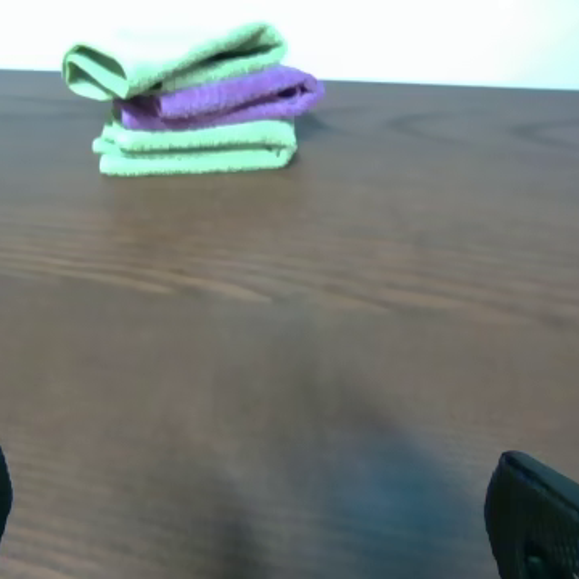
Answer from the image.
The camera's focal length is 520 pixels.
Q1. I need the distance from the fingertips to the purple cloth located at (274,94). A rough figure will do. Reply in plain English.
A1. 37 cm, roughly.

